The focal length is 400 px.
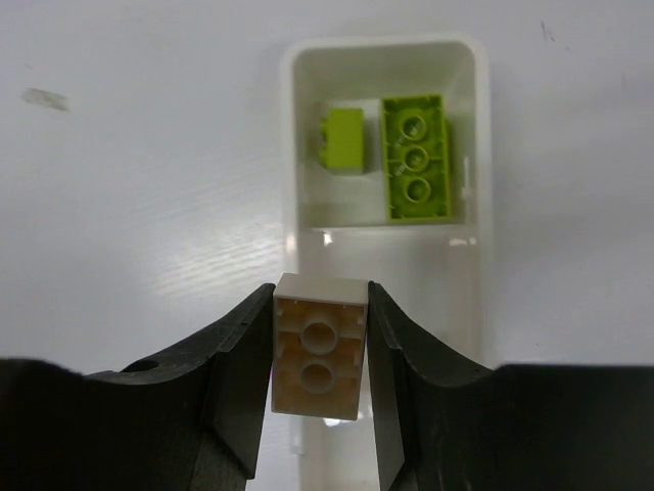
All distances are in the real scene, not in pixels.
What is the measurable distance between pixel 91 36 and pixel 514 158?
281mm

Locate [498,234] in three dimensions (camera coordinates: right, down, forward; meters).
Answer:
(0.100, -0.005, 0.246)

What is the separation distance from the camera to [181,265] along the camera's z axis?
257 mm

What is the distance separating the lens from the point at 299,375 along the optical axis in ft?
0.442

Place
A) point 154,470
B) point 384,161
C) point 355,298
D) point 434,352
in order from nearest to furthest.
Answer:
point 154,470
point 434,352
point 355,298
point 384,161

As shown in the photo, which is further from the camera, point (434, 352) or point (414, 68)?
point (414, 68)

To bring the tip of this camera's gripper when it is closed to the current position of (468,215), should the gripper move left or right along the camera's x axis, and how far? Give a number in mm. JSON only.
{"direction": "right", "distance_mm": 74}

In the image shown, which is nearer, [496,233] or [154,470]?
[154,470]

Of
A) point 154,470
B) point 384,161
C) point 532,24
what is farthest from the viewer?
point 532,24

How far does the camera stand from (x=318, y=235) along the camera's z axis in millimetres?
250

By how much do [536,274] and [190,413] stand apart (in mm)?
235

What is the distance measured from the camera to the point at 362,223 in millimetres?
249

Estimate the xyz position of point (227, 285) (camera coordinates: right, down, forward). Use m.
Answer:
(-0.069, 0.028, 0.256)

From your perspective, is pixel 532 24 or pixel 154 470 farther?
pixel 532 24

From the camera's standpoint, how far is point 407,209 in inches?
8.27

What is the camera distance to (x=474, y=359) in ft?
0.668

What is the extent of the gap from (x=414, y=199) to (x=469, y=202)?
28 millimetres

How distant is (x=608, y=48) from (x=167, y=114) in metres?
0.276

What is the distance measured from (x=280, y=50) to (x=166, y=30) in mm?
76

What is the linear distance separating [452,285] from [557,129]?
0.378 ft

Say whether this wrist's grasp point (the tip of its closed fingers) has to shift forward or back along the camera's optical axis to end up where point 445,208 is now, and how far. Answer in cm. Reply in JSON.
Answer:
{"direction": "forward", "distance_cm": 5.8}

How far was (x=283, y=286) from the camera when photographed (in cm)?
13.5

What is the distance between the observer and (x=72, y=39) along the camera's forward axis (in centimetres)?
25.8

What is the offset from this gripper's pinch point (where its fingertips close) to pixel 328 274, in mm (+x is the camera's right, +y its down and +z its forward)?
(1, 1, 102)

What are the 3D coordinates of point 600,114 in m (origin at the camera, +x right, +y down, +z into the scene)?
(0.161, -0.078, 0.242)

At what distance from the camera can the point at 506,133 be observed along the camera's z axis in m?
0.245

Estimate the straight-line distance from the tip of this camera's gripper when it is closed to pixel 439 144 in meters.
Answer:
0.110
